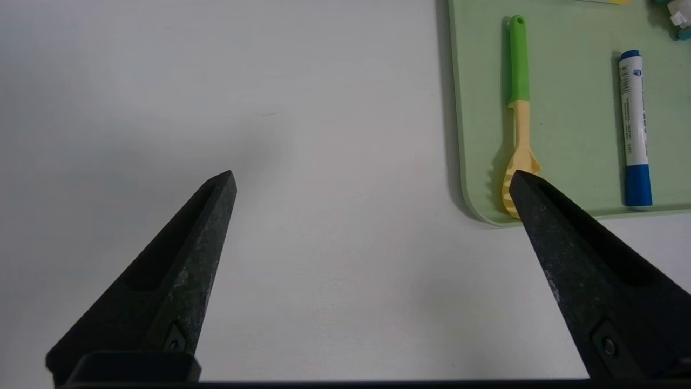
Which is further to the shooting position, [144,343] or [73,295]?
[73,295]

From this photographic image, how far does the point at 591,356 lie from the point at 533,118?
269mm

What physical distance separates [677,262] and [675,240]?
0.068 feet

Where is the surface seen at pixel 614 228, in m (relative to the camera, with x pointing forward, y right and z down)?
(0.320, 0.253, 0.034)

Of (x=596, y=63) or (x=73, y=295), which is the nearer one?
(x=73, y=295)

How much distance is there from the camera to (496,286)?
0.950 feet

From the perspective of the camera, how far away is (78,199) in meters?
0.22

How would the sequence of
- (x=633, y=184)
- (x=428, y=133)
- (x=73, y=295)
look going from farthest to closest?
(x=633, y=184) > (x=428, y=133) > (x=73, y=295)

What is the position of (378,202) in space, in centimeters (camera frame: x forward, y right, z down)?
(27.0, 2.8, 0.8)

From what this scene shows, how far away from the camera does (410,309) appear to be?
271 millimetres

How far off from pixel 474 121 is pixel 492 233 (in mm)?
95

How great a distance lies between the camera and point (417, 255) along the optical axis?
275 mm

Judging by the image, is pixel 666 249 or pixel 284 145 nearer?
pixel 284 145

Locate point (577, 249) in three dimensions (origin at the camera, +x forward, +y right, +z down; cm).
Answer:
(8.4, 5.8, 1.4)

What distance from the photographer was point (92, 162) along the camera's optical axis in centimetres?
22.7

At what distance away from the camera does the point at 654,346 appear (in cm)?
6.4

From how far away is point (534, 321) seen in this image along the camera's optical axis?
0.971ft

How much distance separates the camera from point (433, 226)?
0.917 feet

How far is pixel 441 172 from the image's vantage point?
283mm

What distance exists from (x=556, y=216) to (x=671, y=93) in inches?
14.98

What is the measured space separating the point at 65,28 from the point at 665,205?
521 mm

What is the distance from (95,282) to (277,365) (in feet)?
0.44

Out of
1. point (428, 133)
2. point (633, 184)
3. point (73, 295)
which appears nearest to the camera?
point (73, 295)
